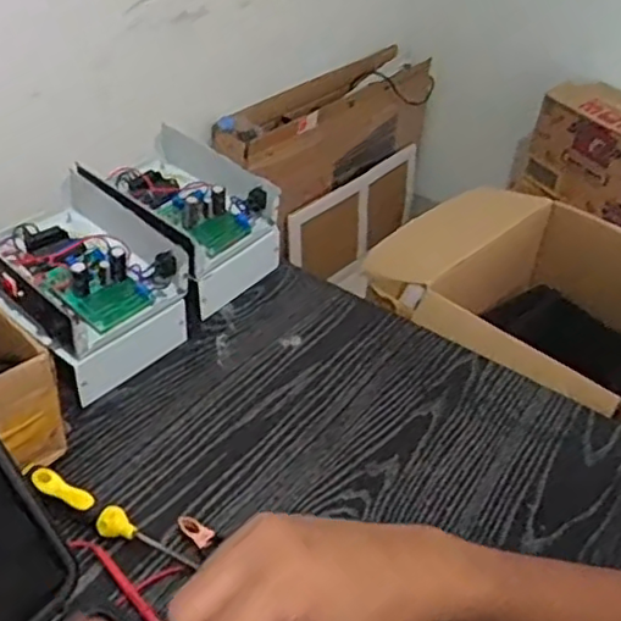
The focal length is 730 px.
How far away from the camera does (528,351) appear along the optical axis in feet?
2.865

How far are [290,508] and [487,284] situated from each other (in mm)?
837

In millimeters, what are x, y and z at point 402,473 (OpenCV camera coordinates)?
(89, 158, 721)

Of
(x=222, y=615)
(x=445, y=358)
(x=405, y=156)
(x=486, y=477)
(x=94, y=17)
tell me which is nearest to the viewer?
(x=222, y=615)

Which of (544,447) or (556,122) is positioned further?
(556,122)

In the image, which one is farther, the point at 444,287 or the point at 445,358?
the point at 444,287

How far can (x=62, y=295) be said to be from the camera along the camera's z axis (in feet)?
2.458

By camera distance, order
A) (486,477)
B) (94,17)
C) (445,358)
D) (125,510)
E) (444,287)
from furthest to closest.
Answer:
(444,287), (94,17), (445,358), (486,477), (125,510)

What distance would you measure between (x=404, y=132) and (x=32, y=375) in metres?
1.629

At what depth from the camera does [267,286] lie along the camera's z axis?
0.904 metres

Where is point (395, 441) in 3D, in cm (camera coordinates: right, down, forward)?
(8.6, 13.1, 74.7)

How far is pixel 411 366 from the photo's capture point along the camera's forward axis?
831 mm

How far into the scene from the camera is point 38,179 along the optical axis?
1.307 m

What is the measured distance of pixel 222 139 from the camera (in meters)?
1.645

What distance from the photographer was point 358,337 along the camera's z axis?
86.2 cm

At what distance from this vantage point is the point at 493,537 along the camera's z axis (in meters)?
0.692

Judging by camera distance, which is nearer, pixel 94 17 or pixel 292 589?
pixel 292 589

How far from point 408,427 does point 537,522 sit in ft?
0.493

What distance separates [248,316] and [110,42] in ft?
2.251

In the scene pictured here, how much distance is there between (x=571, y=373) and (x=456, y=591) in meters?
0.521

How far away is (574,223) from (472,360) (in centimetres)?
43.6

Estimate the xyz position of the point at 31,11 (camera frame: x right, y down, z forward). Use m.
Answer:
(-0.468, -0.500, 1.200)

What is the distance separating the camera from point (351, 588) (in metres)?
0.350
